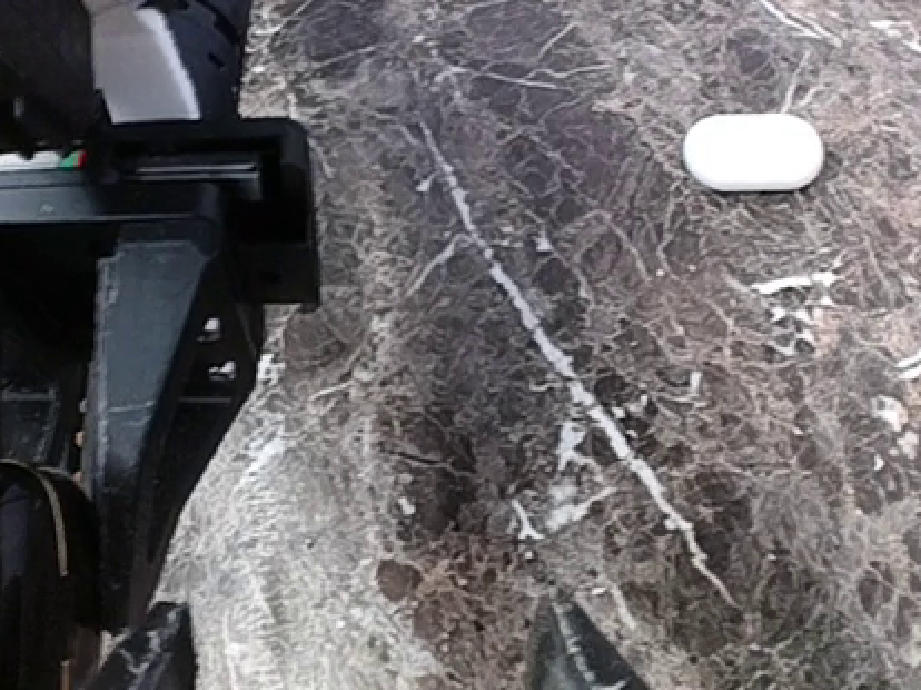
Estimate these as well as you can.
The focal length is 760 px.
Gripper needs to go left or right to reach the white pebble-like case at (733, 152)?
right
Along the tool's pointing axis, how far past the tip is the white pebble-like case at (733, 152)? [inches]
9.5 in
